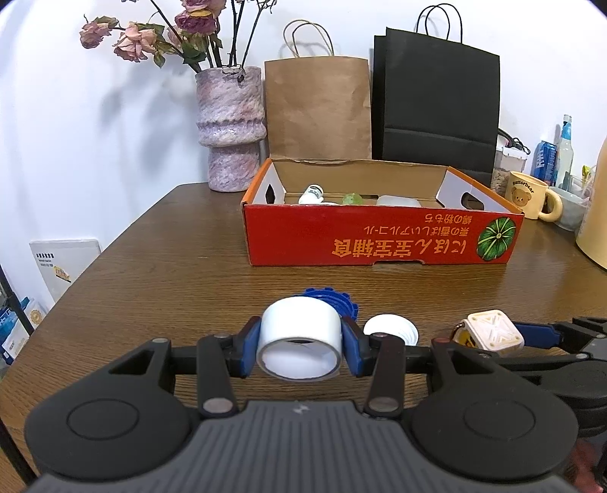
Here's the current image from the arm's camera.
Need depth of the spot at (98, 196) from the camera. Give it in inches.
I'd estimate 25.2 in.
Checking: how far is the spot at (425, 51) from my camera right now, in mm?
About 383 mm from the camera.
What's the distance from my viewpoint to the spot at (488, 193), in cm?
About 33.9 cm.
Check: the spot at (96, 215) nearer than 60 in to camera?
Yes
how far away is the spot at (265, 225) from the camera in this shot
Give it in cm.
The camera is 27.2 cm from the spot at (265, 225).
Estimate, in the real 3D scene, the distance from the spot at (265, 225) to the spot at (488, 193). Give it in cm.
~31.7 cm
